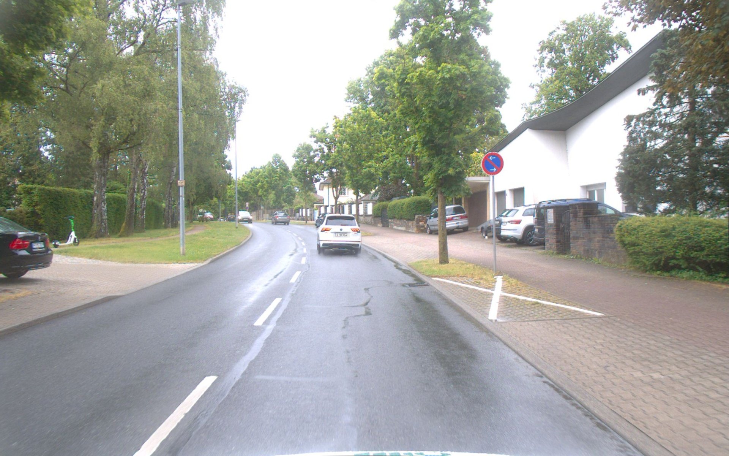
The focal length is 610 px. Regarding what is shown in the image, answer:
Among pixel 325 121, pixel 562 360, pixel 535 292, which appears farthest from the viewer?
pixel 325 121

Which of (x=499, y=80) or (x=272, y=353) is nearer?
(x=272, y=353)

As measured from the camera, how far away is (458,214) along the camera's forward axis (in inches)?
1526

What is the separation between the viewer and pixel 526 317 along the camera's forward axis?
932 cm

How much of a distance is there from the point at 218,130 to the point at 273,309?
25884 millimetres

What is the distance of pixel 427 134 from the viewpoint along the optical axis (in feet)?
60.6

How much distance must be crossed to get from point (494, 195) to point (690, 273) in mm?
23866

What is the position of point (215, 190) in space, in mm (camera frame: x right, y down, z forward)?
(-17483, -3649, 69056)

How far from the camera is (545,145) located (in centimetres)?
3160

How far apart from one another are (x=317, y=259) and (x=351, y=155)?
23.0m

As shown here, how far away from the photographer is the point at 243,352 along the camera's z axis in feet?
23.1

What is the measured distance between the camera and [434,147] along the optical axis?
18940 mm

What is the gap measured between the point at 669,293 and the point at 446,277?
17.7ft

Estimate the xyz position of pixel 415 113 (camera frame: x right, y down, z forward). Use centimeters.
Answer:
(137, -324, 1878)

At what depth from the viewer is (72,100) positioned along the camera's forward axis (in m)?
27.0

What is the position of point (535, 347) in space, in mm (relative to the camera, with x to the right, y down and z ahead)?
(1942, 1381, 7210)

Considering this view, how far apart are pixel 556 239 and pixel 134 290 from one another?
48.4 feet

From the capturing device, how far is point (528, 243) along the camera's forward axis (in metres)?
26.3

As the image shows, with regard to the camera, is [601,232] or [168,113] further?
[168,113]

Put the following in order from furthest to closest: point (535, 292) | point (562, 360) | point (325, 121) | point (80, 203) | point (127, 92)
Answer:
1. point (325, 121)
2. point (80, 203)
3. point (127, 92)
4. point (535, 292)
5. point (562, 360)

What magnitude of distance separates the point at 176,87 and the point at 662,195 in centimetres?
1956

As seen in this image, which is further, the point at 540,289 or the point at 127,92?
the point at 127,92

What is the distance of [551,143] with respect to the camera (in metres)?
31.6
